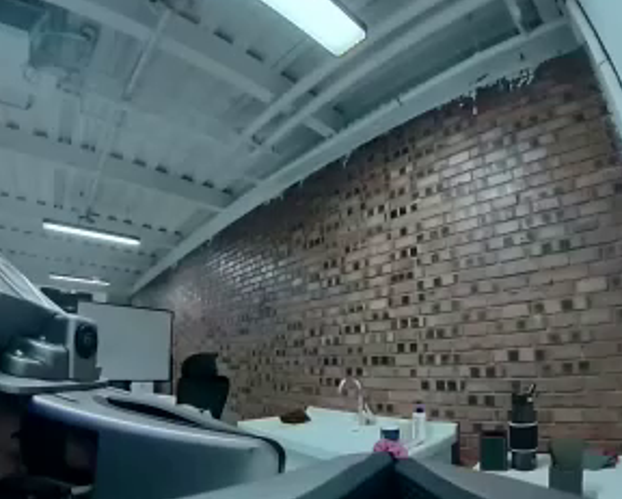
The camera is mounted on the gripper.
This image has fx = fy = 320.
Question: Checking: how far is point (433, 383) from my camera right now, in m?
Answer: That's 1.32 metres.

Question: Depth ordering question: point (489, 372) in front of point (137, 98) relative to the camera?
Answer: Yes

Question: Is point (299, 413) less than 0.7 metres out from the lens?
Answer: No

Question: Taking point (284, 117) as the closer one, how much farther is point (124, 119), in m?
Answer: Roughly 0.39 metres farther from the camera.

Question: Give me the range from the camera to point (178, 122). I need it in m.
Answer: 2.42 metres, roughly.

